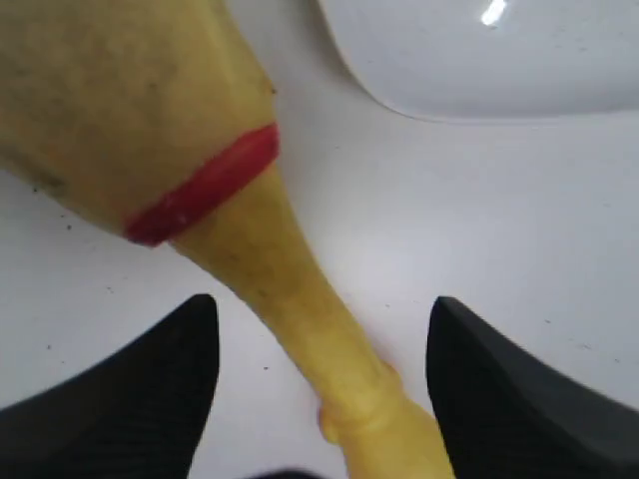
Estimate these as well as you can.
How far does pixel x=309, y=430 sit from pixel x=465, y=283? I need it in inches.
around 3.4 inches
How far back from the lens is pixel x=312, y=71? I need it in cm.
around 17.6 centimetres
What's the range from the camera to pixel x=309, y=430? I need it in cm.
around 20.0 centimetres
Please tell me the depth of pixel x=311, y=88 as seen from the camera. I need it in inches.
around 7.0 inches
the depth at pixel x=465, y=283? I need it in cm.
around 19.9 centimetres
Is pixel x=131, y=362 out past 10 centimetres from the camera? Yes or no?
no
